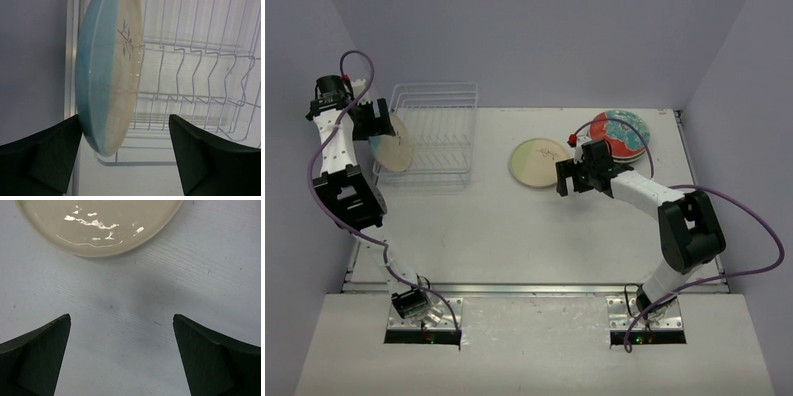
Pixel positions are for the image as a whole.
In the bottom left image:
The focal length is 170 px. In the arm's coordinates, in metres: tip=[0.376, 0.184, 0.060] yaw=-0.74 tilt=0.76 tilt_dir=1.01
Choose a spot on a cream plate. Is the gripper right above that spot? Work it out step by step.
Cream plate: at (99, 216)
Spot straight below the gripper: (131, 305)
Error right in the picture: about -0.038 m
Error up in the picture: about 0.109 m
Picture right, in the arm's axes = (cos(yaw), sin(yaw)) = (cos(-0.74), sin(-0.74)) = (0.738, -0.674)
Picture up, in the arm's axes = (-sin(yaw), cos(yaw)) = (0.674, 0.738)
Move = error right * picture right + error up * picture up = -0.038 * (0.738, -0.674) + 0.109 * (0.674, 0.738) = (0.045, 0.106) m
New position = tip + move = (0.376, 0.184) + (0.045, 0.106) = (0.421, 0.290) m
Distance to move = sqrt(0.045^2 + 0.106^2) = 0.115 m
Lined up (within 0.02 m)? 0.115 >= 0.02, so no
